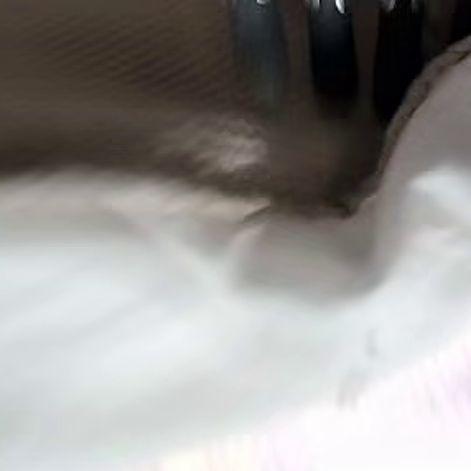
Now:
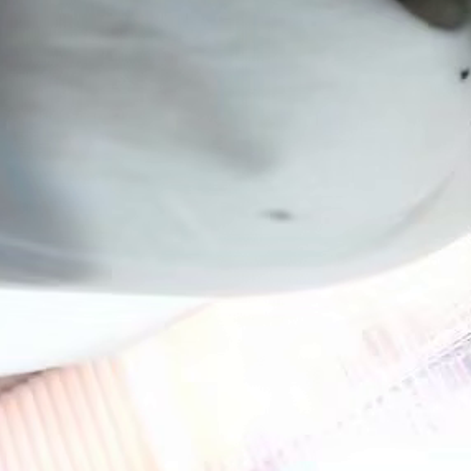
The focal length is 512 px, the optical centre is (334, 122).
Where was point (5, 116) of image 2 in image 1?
out of view
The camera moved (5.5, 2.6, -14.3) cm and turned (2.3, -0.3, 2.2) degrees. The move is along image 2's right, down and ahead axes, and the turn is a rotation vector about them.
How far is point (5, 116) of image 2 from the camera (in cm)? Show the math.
Same point in image 1: out of view, so can't triangulate
Estimated depth ≈ 10.0 cm
